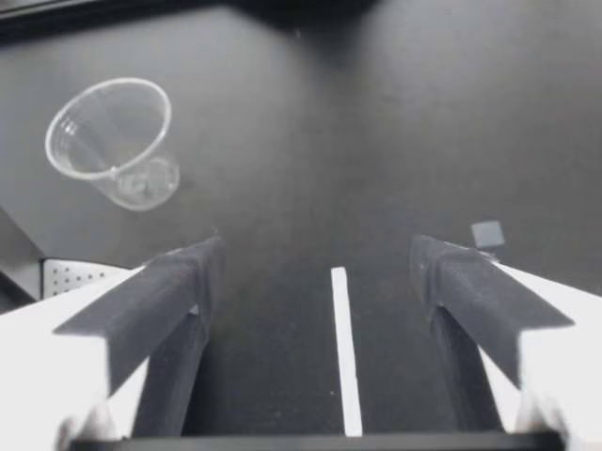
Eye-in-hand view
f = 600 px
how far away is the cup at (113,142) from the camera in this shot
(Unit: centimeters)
47.4 cm

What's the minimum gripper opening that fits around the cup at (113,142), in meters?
0.082 m

